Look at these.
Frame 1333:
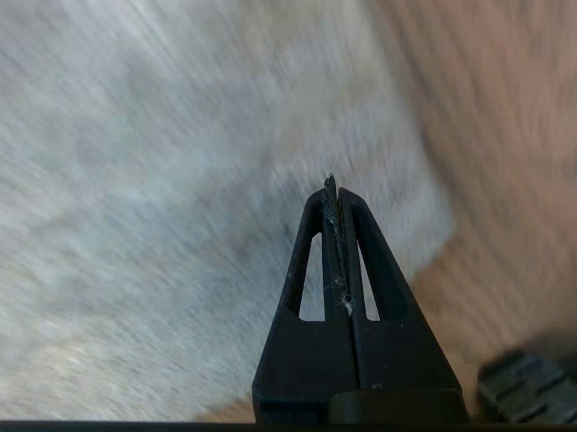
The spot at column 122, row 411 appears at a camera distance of 0.23m.
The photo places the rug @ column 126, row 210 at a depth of 0.17m.
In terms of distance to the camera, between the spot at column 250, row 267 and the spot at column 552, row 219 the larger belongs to the spot at column 552, row 219.
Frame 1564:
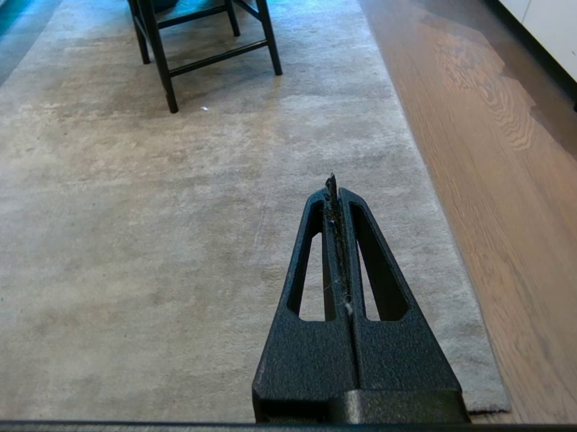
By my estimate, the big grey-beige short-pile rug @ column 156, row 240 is 0.98m from the camera.
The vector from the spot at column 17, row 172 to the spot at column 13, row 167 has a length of 0.03m.
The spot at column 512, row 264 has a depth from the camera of 0.85m.
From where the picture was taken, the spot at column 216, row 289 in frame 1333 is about 0.20m away.
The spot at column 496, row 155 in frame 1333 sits 0.22m from the camera.
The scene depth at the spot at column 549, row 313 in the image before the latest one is 0.31m.
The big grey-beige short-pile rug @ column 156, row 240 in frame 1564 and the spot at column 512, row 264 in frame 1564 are 0.84m apart.
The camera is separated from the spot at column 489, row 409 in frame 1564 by 0.66m.
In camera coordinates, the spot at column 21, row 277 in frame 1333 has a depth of 0.17m.
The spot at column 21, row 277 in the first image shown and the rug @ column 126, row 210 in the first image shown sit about 0.06m from each other.
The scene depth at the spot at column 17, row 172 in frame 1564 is 1.18m.
